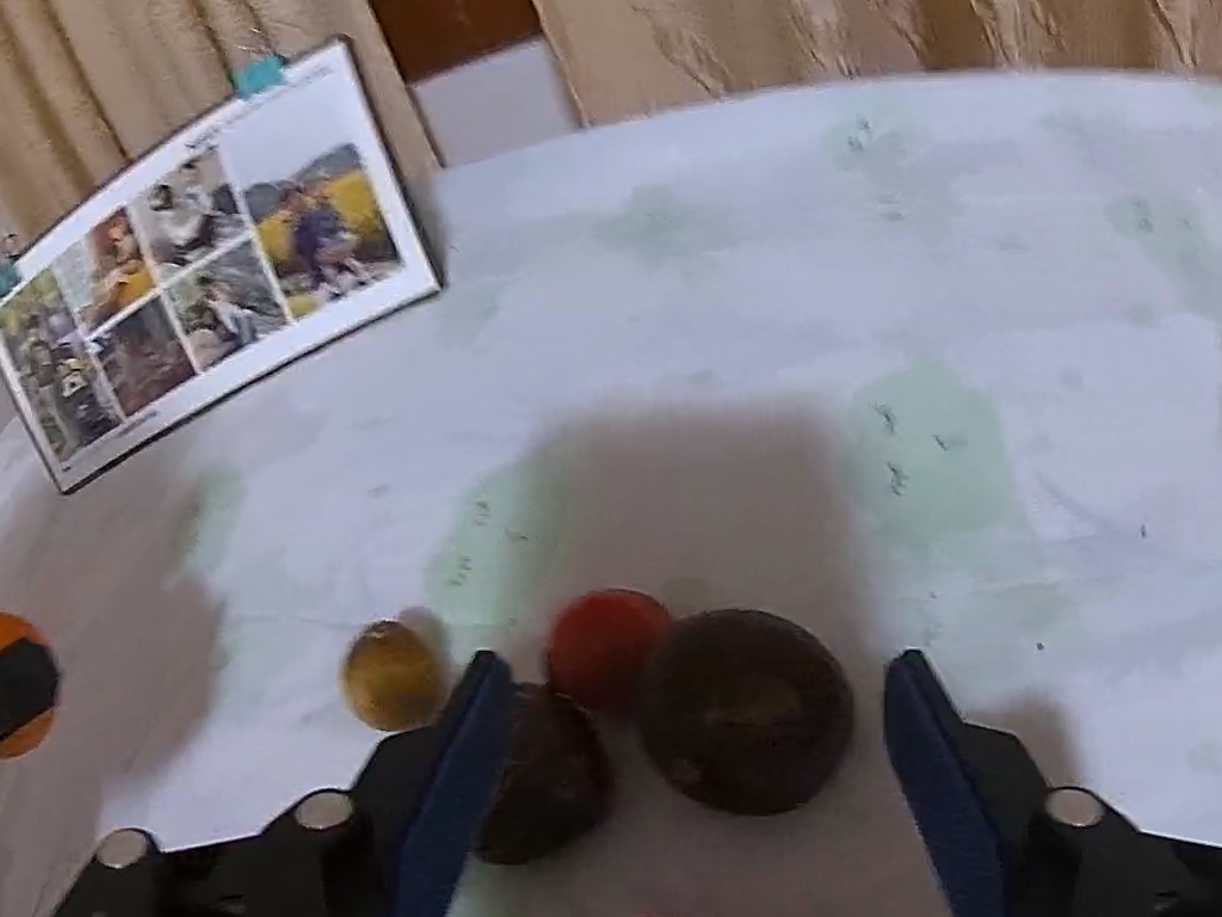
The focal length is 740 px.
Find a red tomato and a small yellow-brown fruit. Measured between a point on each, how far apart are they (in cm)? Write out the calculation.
Red tomato: at (603, 646), depth ≈ 15.1 cm
Small yellow-brown fruit: at (390, 671), depth ≈ 16.4 cm
Difference across the image ≈ 5.6 cm
Depth difference = 16.4 - 15.1 = 1.3 cm
Distance = √(difference across the image² + depth difference²) = √(5.6² + 1.3²) = 5.7 cm
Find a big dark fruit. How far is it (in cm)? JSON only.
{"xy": [747, 708], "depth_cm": 13.0}
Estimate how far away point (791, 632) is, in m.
0.143
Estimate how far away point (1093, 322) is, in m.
0.209
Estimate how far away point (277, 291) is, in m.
0.326
